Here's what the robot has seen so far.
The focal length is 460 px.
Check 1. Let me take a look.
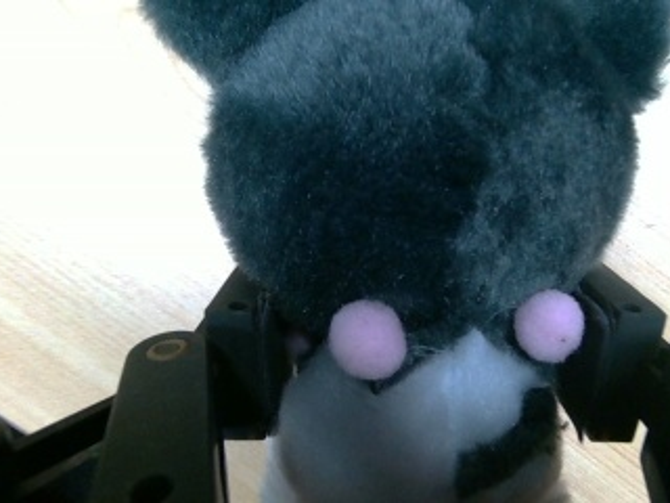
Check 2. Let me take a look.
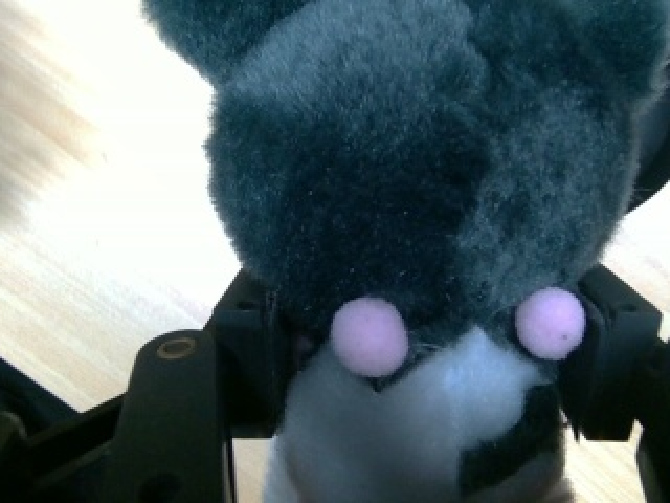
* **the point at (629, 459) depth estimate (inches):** 10
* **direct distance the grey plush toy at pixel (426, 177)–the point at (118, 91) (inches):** 10
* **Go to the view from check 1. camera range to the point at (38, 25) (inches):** 6
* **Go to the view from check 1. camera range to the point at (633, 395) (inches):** 3
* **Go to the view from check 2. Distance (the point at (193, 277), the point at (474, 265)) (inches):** 9
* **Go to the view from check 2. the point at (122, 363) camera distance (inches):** 11
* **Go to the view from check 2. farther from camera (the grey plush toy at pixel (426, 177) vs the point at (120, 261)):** point at (120, 261)
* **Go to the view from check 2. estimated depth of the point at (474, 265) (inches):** 3
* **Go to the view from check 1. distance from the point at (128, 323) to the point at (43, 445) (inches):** 4
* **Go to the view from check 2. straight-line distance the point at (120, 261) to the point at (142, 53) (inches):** 5
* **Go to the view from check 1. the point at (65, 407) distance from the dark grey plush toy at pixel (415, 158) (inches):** 7
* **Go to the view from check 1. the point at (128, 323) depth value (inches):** 6
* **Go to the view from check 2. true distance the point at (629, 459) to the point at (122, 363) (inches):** 12
